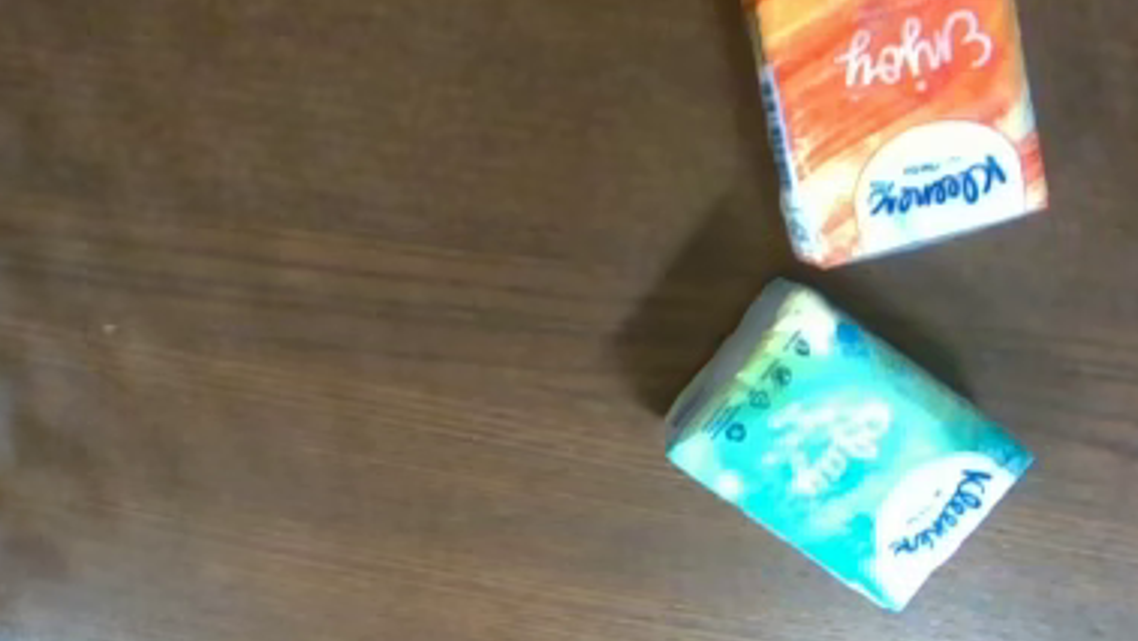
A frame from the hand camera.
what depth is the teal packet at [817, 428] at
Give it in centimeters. The teal packet at [817, 428] sits about 23.5 cm away.
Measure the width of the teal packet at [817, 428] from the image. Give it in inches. That'd be about 2.0 in.
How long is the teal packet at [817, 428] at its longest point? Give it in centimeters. 7.6 cm end to end.
